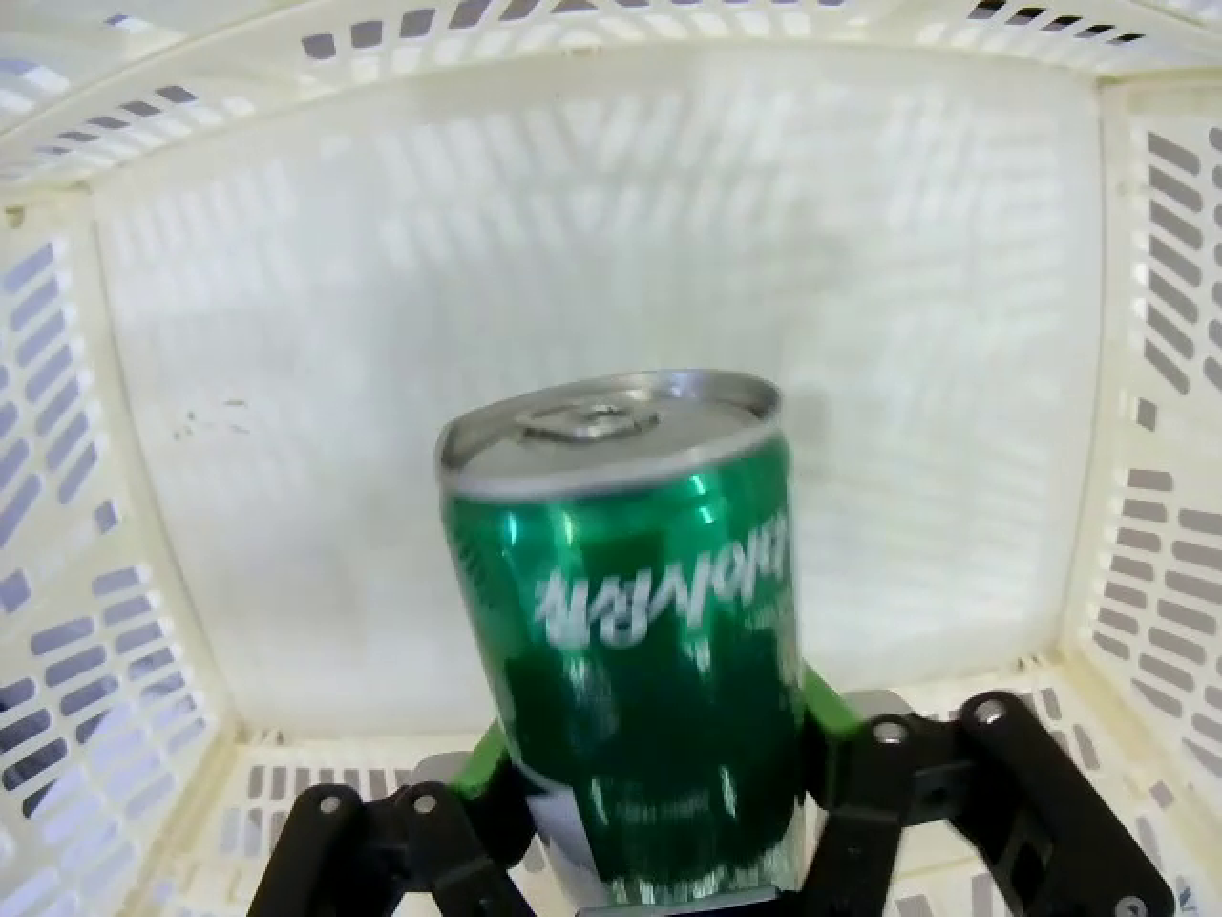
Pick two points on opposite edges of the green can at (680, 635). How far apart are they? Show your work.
Real size ≈ 4.8 cm
Edge pixels: (482, 655), (795, 624)
Apparent size = √((795 − 482)² + (655 − 624)²) = 315 px
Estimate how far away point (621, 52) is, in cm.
17.3
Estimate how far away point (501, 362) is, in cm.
20.8
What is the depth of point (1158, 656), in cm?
18.3
